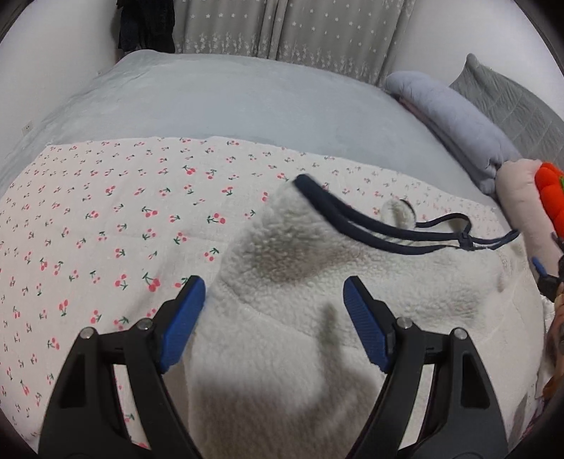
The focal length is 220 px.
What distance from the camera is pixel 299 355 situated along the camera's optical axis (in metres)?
0.123

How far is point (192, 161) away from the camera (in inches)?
10.05

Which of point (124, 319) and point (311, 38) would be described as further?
point (311, 38)

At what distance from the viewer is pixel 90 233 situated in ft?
0.535

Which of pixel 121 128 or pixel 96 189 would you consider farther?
pixel 121 128

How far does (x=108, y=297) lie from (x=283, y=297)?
14.7 cm

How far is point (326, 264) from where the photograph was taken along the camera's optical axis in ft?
0.491

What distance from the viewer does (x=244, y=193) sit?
23.9 centimetres

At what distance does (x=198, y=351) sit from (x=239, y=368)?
26mm

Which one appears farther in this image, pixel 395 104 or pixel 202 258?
pixel 395 104

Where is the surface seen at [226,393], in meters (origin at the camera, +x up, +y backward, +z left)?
(-0.095, -0.098, 0.031)

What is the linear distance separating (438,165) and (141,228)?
0.688 metres

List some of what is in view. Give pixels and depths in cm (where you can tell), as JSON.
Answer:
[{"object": "cherry-print blanket", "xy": [104, 219], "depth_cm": 17.8}, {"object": "orange pumpkin plush", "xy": [553, 197]}, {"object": "pink cushion", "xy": [521, 197]}, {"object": "grey bed", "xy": [229, 101], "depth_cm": 40.3}, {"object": "cream fleece jacket", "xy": [318, 318], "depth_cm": 13.8}, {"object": "grey-blue pillow", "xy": [450, 118]}]

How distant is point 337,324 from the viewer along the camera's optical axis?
0.446ft

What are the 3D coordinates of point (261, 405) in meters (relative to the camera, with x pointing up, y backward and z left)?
(-0.102, -0.097, 0.011)

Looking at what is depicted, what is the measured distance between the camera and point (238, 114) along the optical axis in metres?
0.370

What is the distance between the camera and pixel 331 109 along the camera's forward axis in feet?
1.644

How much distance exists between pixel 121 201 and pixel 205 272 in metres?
0.136
